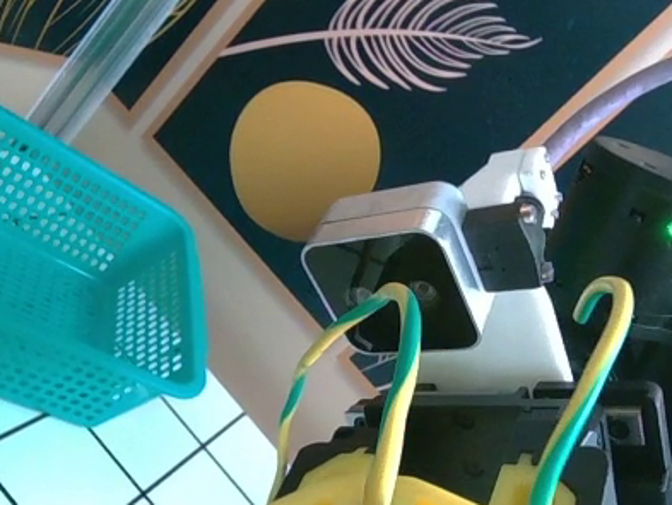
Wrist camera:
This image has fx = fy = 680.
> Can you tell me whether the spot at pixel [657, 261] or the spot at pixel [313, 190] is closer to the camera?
The spot at pixel [657, 261].
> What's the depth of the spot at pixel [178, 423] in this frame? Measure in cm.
~65.9 cm.
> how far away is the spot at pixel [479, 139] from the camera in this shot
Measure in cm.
~69.4 cm.
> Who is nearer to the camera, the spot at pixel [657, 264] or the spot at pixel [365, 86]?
The spot at pixel [657, 264].
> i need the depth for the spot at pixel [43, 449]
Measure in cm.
~52.9 cm.
